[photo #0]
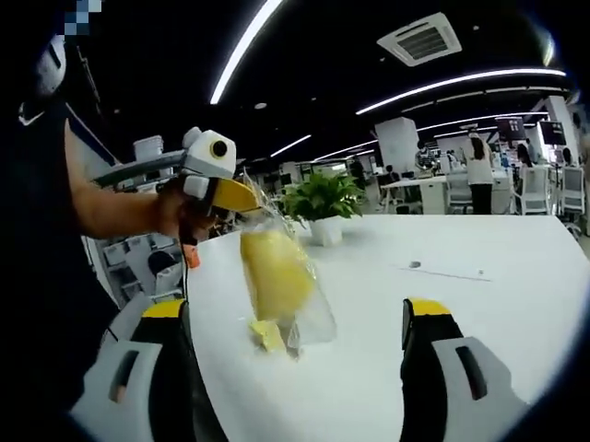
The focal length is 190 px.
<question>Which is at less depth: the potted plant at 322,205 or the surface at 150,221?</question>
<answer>The surface at 150,221</answer>
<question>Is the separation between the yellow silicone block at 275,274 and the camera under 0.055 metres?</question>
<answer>No</answer>
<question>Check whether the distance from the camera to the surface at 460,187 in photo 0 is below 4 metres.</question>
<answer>Yes</answer>
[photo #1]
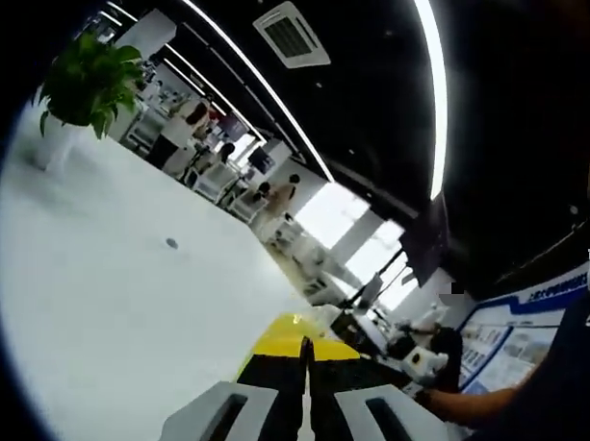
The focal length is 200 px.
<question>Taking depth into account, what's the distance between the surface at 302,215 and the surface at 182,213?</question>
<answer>5.296 metres</answer>
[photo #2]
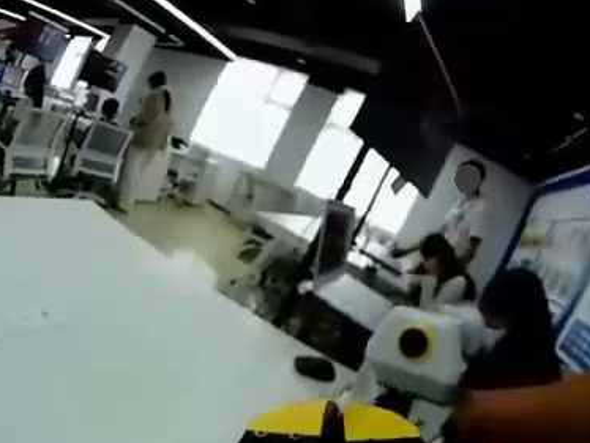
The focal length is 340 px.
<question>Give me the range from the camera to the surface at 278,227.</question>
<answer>2.248 metres</answer>
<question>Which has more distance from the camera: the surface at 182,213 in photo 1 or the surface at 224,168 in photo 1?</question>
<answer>The surface at 224,168 in photo 1</answer>
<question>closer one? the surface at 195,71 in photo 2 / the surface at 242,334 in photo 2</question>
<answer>The surface at 242,334 in photo 2</answer>
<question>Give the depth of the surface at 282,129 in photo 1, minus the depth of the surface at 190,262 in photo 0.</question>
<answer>4.577 metres</answer>
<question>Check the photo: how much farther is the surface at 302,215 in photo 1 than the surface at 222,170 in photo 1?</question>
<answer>3.380 metres</answer>
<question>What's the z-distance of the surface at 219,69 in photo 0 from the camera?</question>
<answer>1.879 metres</answer>
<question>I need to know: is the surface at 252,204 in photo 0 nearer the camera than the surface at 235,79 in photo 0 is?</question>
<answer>Yes</answer>
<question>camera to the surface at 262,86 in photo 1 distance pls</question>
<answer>4.015 metres</answer>
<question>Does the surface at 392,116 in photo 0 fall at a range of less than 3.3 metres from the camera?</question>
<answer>No</answer>
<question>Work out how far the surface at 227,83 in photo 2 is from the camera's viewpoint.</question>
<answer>5.300 metres</answer>
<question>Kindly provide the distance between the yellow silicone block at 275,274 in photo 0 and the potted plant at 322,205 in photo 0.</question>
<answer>0.690 metres</answer>
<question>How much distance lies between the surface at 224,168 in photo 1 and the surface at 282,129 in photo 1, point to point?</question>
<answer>3.589 metres</answer>
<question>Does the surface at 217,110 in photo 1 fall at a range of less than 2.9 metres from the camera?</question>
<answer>No</answer>
